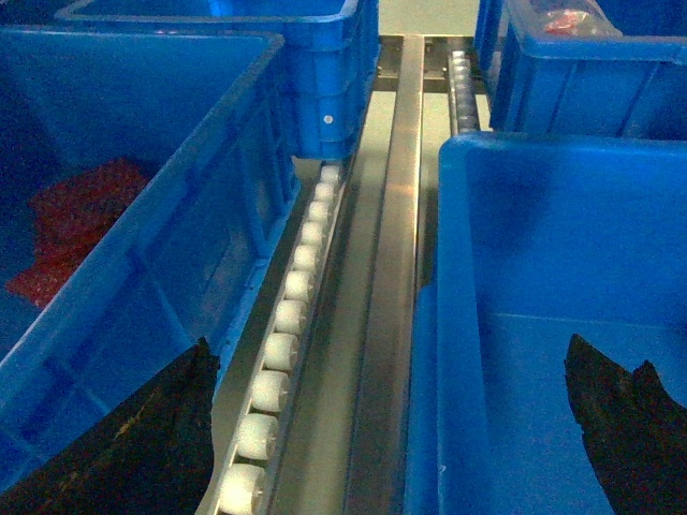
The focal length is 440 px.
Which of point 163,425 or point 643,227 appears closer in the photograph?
point 163,425

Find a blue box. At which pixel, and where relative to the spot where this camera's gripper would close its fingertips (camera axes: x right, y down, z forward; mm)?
(139, 214), offset (-116, -49, 114)

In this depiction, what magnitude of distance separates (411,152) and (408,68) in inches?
10.65

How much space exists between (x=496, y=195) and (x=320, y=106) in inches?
10.93

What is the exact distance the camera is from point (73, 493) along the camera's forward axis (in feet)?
0.20

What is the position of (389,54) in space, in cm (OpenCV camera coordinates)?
(6.6, -40.8, 82.5)

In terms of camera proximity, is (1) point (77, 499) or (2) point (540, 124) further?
(2) point (540, 124)

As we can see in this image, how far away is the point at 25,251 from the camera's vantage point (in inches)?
17.18

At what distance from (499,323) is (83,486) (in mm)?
332

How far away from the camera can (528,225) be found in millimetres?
291

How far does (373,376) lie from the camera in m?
0.32

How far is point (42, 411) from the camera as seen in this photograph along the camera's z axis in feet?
0.53

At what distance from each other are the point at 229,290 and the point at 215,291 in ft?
0.09

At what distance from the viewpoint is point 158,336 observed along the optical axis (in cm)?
24.0

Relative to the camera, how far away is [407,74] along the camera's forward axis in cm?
70.5

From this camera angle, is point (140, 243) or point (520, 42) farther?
point (520, 42)

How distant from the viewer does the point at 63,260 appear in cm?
39.4

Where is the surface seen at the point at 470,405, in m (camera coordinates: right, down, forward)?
(0.038, 0.045, 0.140)
